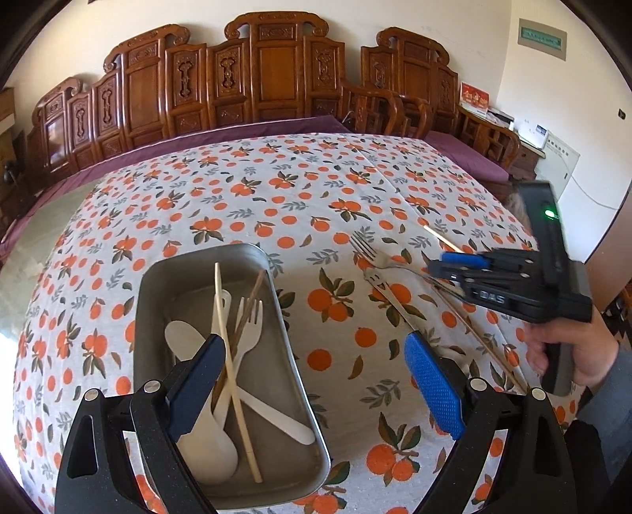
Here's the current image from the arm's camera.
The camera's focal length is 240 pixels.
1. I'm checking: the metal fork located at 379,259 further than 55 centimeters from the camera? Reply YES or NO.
NO
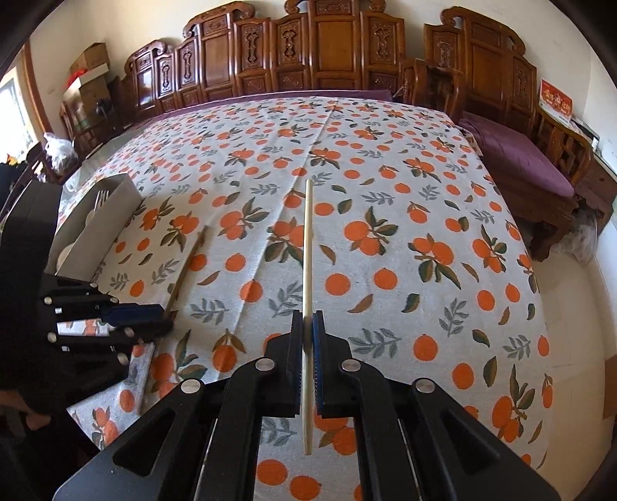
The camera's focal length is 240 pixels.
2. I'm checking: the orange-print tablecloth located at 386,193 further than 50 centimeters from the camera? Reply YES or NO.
NO
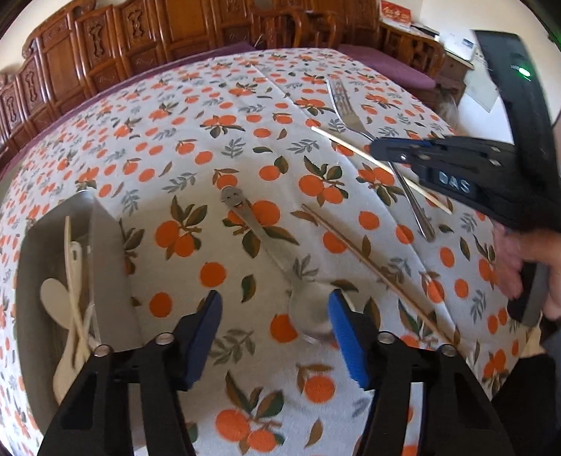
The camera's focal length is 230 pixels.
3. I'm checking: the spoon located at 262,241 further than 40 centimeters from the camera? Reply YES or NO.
NO
